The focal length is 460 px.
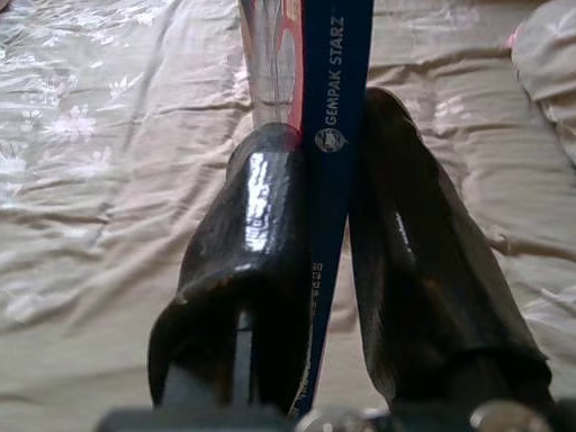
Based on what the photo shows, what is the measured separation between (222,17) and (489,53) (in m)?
0.497

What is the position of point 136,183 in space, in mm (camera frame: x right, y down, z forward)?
(-193, -41, 578)

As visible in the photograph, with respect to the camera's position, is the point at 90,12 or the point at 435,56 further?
the point at 90,12

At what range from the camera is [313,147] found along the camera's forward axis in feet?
0.248

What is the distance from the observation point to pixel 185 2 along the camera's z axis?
903 mm

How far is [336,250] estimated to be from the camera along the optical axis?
9.2 cm

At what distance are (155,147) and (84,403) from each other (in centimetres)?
33.8

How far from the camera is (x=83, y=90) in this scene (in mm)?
729

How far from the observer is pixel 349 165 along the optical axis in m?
0.077

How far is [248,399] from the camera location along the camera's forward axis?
0.208ft

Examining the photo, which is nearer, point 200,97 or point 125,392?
point 125,392

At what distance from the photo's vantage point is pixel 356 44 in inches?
2.57

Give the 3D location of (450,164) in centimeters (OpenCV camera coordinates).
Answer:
(21.0, -6.6, 56.6)

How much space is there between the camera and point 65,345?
0.436 meters

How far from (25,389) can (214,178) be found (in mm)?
291

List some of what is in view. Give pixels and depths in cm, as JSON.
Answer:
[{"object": "book", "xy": [320, 29], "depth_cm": 6.4}]

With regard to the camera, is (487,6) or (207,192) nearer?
(207,192)

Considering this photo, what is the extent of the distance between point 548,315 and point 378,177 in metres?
0.420
